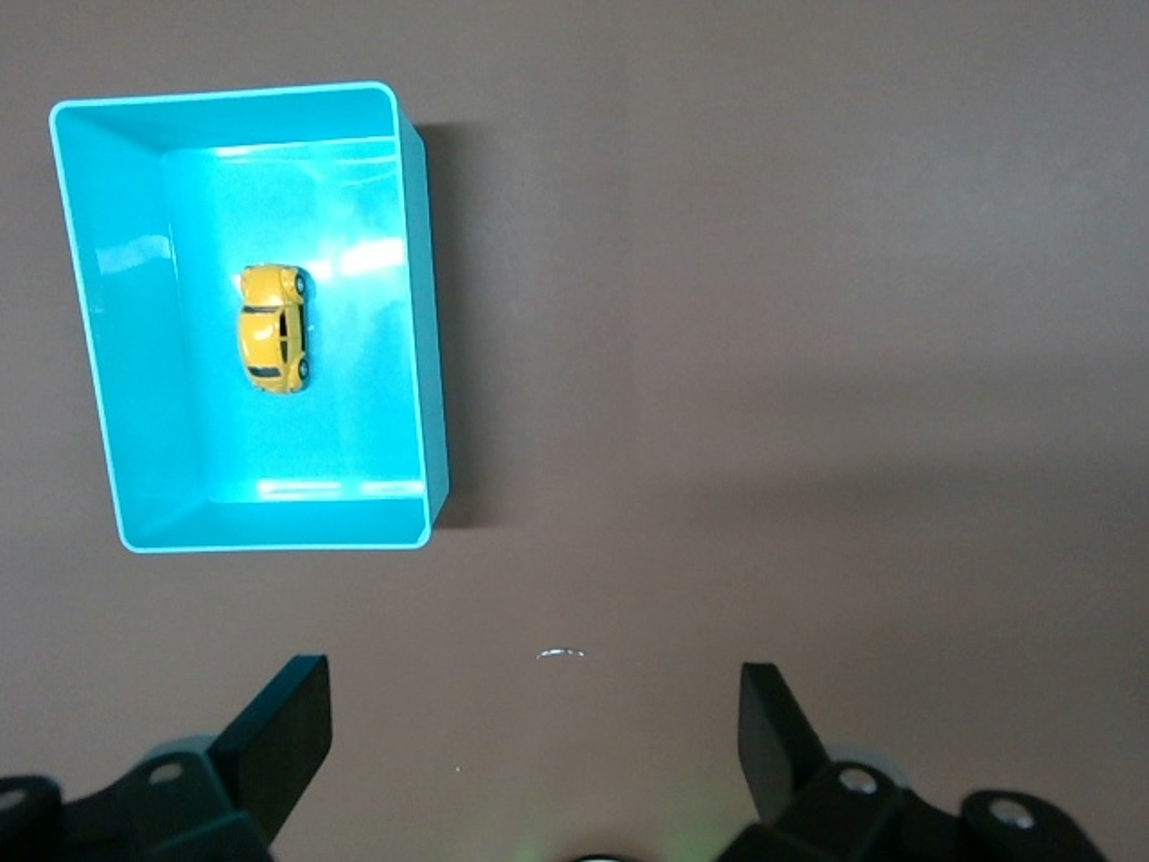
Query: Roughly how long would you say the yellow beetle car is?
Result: Probably 4.0 inches.
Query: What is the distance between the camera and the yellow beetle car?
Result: Estimated at 21.6 inches.
